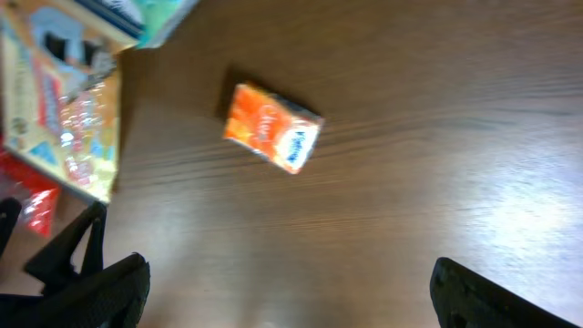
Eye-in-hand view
**Question:** How much more distant than the spot at 18,50 is the spot at 350,302? I need it in centimetres. Leave out the unit.
**Answer:** 7.8

**Question:** Which is the more faraway one, the spot at 168,231 or the spot at 60,68?
**Answer:** spot at 168,231

**Question:** Between the spot at 293,63 and the spot at 67,183, which is nearer the lens?
**Answer:** spot at 293,63

